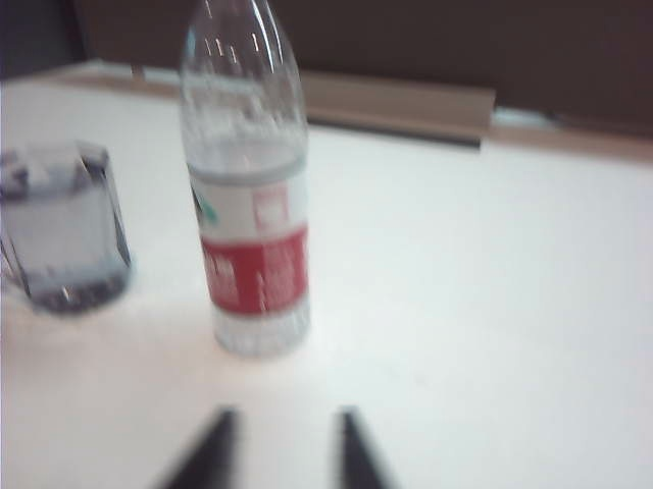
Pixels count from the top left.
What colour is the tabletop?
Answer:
White
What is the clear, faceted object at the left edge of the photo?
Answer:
It is a clear glass cup with liquid in it.
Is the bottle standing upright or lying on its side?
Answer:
Standing upright
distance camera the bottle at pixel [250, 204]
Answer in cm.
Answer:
23.1
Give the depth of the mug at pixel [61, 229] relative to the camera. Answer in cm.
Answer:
28.6
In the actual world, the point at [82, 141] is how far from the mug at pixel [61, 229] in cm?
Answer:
40.6
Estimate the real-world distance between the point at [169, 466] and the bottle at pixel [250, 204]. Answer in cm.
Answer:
13.4
